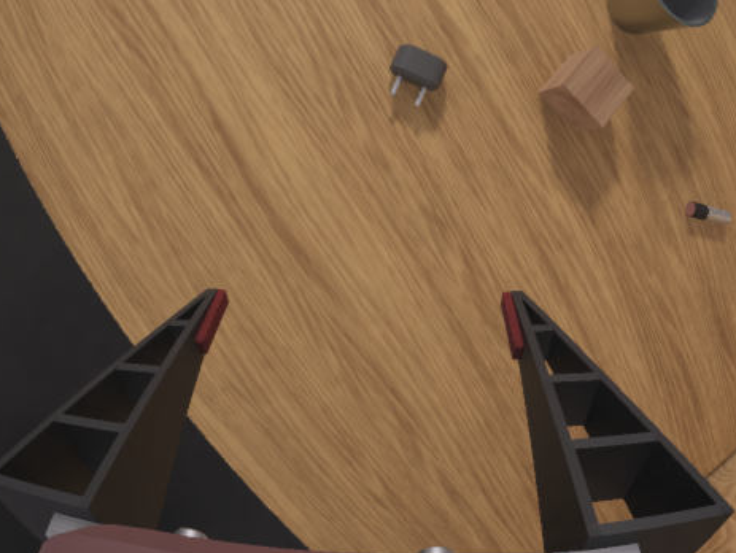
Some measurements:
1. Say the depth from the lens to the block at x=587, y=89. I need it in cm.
33
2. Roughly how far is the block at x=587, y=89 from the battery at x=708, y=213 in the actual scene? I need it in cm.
18
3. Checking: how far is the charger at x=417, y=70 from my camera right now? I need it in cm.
33
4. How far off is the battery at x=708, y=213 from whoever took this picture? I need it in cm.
39
